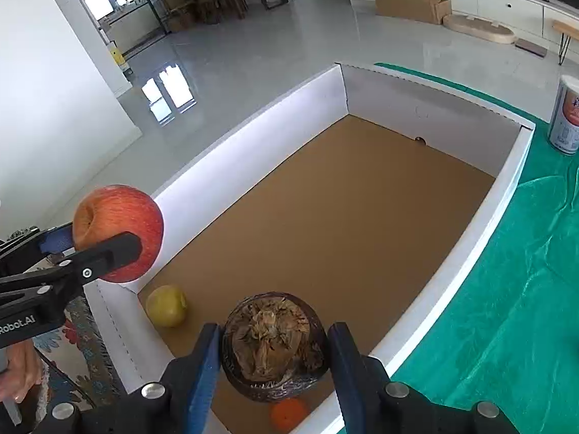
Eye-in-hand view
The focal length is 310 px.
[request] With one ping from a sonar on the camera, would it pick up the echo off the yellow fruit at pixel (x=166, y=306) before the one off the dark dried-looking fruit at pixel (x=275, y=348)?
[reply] no
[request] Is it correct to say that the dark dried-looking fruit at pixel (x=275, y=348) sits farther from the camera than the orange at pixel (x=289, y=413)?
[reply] no
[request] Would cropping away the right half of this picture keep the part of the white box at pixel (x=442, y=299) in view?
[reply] no
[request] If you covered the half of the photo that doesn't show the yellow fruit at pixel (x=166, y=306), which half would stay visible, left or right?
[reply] left
